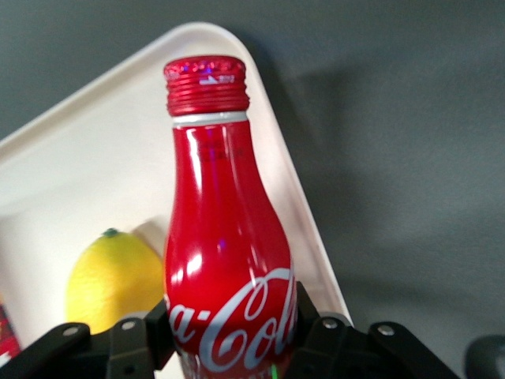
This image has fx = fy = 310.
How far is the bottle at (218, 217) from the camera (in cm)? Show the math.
Actual size: about 3.8 cm
Opposite edges: (171, 218), (277, 216)
Size in the image = sqrt((277 - 171)^2 + (218 - 216)^2) = 106 px
Depth = focal length * actual size / size in the image = 310 * 3.8 / 106 = 11.1 cm
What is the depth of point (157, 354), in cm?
8.1
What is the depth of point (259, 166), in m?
0.166
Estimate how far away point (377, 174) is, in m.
0.149
